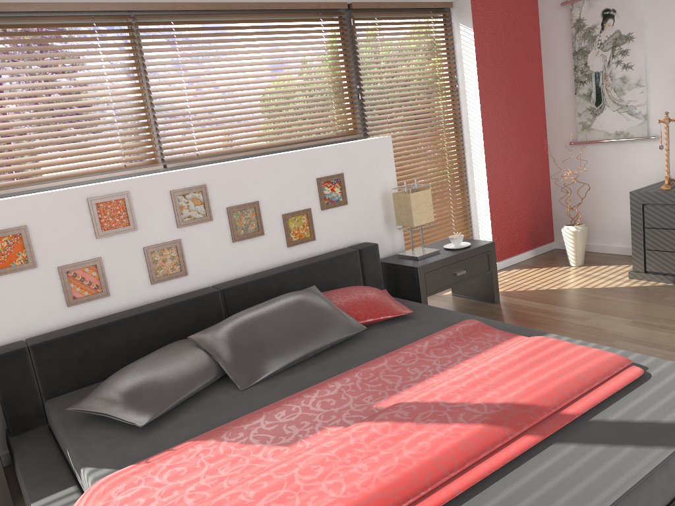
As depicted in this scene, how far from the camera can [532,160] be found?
16.0 feet

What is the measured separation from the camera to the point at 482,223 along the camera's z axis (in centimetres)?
472

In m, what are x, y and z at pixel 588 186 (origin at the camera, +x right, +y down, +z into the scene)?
(1.94, -0.52, 4.51)

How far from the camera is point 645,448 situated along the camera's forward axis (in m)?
1.63

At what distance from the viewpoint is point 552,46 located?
15.5 ft

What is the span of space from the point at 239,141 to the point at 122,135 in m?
0.70

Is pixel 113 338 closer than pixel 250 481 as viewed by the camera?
No

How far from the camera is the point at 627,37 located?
4.23 metres

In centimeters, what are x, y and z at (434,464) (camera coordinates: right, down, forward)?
(27, 58, 161)

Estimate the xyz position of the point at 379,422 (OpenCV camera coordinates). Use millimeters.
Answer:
(134, 545, 1877)

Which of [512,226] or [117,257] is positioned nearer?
[117,257]

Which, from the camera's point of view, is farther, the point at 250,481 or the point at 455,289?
the point at 455,289

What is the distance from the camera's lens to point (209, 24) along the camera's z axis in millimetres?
3439

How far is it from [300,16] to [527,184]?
234 centimetres

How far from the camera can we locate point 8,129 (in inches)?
114

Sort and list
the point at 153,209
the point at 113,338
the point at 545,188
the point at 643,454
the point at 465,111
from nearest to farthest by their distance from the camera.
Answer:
1. the point at 643,454
2. the point at 113,338
3. the point at 153,209
4. the point at 465,111
5. the point at 545,188

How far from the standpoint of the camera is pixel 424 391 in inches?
80.7

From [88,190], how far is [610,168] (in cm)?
380

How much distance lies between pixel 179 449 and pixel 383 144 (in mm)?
2482

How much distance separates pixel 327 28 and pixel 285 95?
0.60 meters

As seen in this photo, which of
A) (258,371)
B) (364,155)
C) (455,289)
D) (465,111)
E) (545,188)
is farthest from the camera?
(545,188)

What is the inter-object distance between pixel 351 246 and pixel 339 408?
1.70m

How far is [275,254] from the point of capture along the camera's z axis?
3.44 metres
